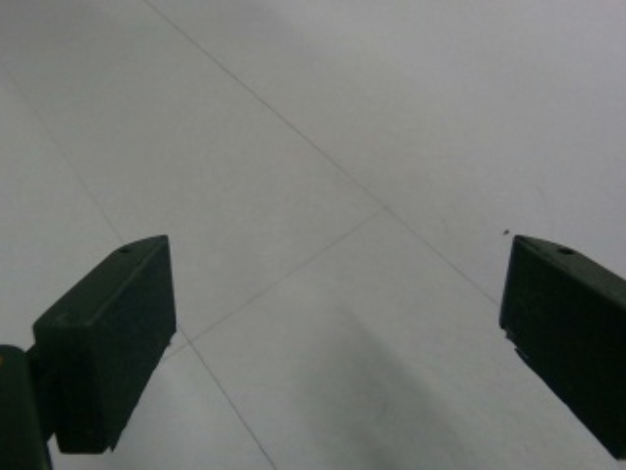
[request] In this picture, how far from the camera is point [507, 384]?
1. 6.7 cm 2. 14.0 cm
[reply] 2
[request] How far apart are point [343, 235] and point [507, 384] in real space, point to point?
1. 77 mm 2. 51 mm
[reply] 1
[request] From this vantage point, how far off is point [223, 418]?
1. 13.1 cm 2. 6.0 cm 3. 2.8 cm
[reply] 1
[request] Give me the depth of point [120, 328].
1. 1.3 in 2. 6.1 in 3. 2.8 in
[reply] 3
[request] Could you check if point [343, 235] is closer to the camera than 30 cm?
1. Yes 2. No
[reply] 1
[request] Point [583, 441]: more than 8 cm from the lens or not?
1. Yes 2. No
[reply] 1
